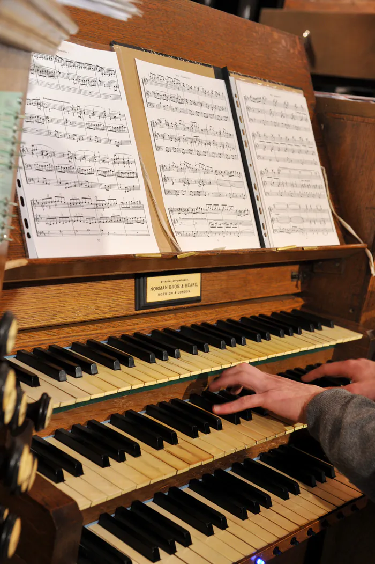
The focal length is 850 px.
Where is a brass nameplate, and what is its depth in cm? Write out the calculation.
Position in the image: (167, 290)
Opposite edges: (135, 294), (201, 285)
Size in pixels = √((201 - 135)² + (294 - 285)²) = 67 px
Real size ≈ 9.7 cm
Depth = focal length · real size / size in pixels = 850 · 9.7 / 67 = 123.1 cm
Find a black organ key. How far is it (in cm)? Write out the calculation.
Position in the image: (185, 513)
Opposite edges: (155, 495), (212, 531)
Size in pixels = √((212 - 155)² + (531 - 495)²) = 67 px
Real size ≈ 8.8 cm
Depth = focal length · real size / size in pixels = 850 · 8.8 / 67 = 111.6 cm
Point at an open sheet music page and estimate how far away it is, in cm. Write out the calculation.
Position in the image: (80, 160)
Opposite edges: (68, 43), (91, 253)
Size in pixels = √((91 - 68)² + (253 - 43)²) = 211 px
Real size ≈ 27.4 cm
Depth = focal length · real size / size in pixels = 850 · 27.4 / 211 = 110.4 cm
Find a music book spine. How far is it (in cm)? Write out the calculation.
Position in the image: (244, 153)
Opposite edges: (225, 66), (265, 246)
Size in pixels = √((265 - 225)² + (246 - 66)²) = 184 px
Real size ≈ 28.7 cm
Depth = focal length · real size / size in pixels = 850 · 28.7 / 184 = 132.6 cm
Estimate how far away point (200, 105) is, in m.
1.27
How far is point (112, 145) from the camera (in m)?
1.14
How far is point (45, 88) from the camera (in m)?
1.09
